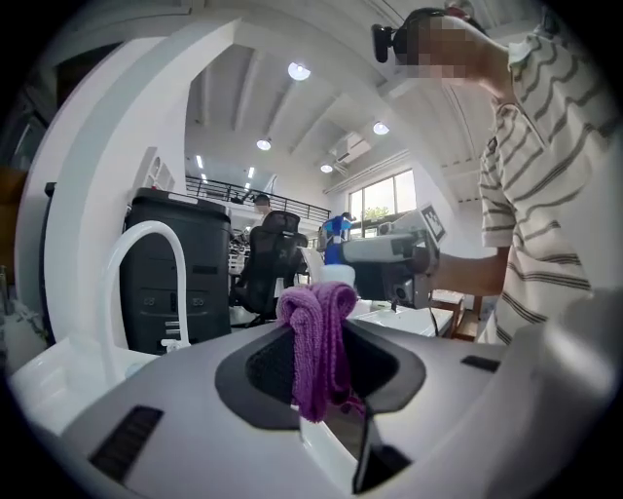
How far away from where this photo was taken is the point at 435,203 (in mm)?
3408

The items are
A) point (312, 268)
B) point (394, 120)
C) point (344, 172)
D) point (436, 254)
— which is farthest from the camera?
point (344, 172)

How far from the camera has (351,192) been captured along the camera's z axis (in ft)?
21.492

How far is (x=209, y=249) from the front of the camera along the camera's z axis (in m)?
0.642

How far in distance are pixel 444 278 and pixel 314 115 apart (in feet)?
20.622

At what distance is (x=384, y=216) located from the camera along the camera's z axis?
530.3cm

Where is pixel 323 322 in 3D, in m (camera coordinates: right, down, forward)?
(0.007, 0.049, 0.091)

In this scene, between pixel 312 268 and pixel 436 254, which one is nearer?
pixel 436 254

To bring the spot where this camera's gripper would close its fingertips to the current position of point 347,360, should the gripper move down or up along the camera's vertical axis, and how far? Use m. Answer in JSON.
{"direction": "down", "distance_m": 0.025}

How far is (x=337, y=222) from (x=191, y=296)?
0.763 m

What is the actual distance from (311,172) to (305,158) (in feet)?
2.313

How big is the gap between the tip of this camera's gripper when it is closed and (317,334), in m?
0.024

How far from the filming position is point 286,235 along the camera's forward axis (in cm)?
112.9

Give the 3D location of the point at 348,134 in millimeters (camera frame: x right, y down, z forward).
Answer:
(1258, -4097, 4421)

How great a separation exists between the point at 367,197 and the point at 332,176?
2.081 metres

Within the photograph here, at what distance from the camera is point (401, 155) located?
3892 millimetres

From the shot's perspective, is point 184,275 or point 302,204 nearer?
point 184,275

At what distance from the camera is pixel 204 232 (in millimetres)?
622

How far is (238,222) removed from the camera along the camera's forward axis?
5.424 meters

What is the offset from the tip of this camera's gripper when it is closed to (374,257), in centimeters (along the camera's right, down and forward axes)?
(6.0, -4.3, 4.9)

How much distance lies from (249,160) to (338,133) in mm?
3674

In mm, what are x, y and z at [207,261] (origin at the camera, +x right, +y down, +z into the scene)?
(-521, 66, 633)

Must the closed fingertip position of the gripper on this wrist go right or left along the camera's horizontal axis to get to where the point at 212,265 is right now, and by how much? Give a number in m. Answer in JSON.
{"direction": "left", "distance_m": 0.515}

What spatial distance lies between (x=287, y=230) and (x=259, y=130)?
5.807 metres

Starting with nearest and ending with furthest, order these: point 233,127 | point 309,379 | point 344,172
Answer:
point 309,379 < point 233,127 < point 344,172

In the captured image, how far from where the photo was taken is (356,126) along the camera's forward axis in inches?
163.46

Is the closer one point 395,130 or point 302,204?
point 395,130
